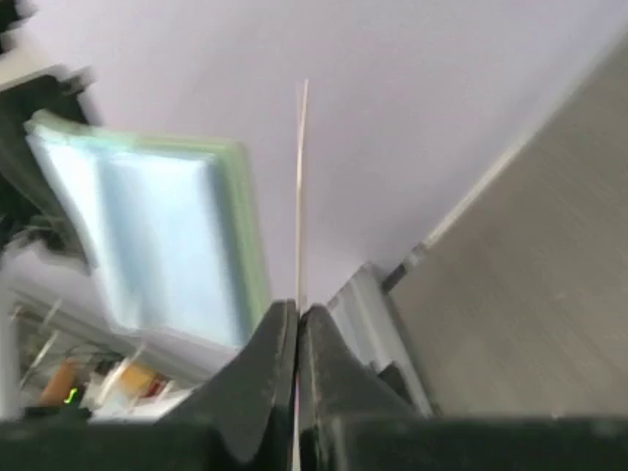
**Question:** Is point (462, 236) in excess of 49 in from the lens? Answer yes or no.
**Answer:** No.

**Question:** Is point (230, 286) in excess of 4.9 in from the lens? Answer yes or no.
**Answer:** Yes.

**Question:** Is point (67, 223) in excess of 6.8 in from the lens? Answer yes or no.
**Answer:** Yes.

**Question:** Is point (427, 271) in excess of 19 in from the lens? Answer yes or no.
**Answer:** Yes.

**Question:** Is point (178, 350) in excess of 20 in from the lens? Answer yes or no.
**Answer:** Yes.

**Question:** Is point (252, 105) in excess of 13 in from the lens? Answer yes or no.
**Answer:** Yes.

